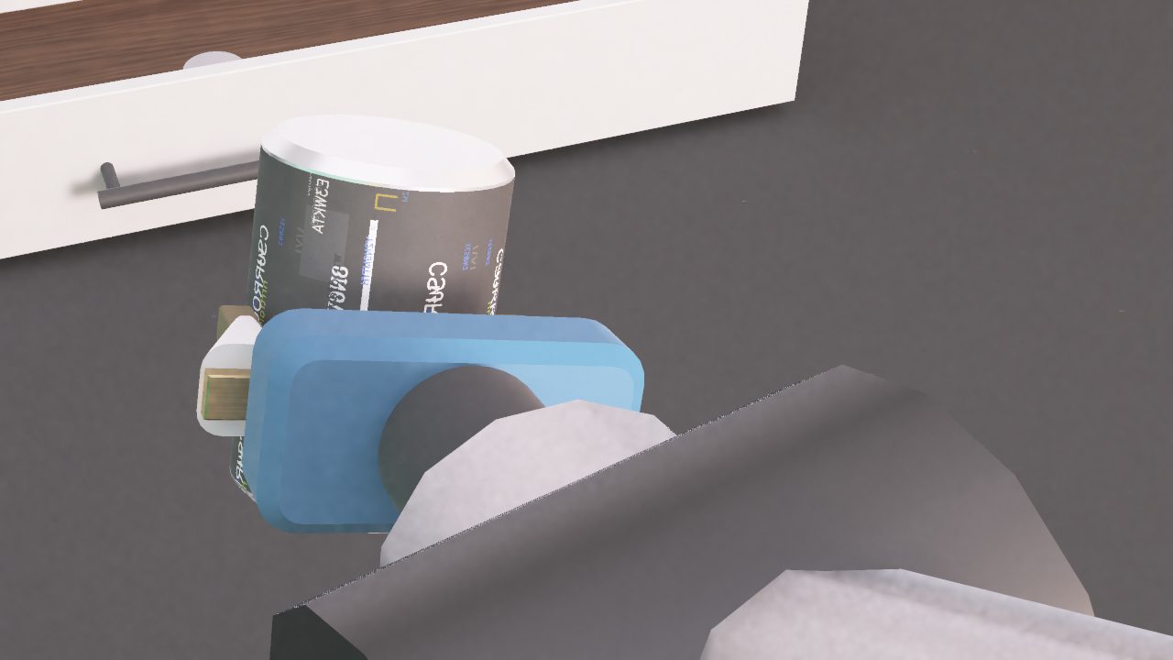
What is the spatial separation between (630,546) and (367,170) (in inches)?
8.81

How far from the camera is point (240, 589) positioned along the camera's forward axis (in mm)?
933

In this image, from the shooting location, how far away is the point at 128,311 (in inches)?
42.83

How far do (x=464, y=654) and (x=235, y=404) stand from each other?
0.663 feet

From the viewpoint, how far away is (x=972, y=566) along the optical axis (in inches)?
12.19

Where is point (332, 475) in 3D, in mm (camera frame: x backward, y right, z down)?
(-455, -63, 36)

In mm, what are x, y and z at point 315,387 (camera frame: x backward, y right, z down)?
(-445, -66, 14)

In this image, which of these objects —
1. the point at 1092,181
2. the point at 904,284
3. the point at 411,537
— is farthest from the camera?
the point at 1092,181

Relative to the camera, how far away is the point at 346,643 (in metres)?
0.291

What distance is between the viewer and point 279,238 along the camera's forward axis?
0.515 metres

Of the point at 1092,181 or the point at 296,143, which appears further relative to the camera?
the point at 1092,181

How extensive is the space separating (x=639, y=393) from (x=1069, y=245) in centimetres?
75.8

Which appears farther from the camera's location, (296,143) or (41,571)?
(41,571)

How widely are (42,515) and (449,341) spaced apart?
573mm

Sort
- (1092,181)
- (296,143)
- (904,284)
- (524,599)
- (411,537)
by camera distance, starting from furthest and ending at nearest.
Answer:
(1092,181) > (904,284) > (296,143) > (411,537) > (524,599)

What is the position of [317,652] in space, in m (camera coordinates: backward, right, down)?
(-0.308, -0.045, 0.054)

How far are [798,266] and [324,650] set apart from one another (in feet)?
2.843

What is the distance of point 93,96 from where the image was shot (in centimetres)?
105.3

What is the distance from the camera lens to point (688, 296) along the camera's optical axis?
3.676ft

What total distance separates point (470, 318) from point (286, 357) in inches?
2.16

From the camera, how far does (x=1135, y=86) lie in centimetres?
131.6

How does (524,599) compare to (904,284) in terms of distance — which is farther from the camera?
(904,284)

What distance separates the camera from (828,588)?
0.955 feet
